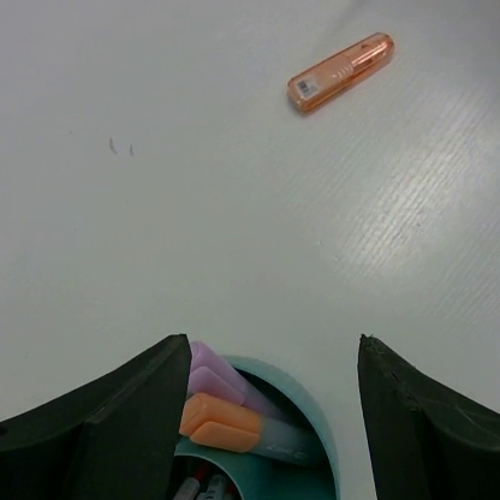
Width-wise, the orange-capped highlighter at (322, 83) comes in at 2.5 cm.
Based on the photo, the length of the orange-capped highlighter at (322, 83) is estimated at 8.5 cm.
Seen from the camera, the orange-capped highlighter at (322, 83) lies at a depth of 34.5 cm.
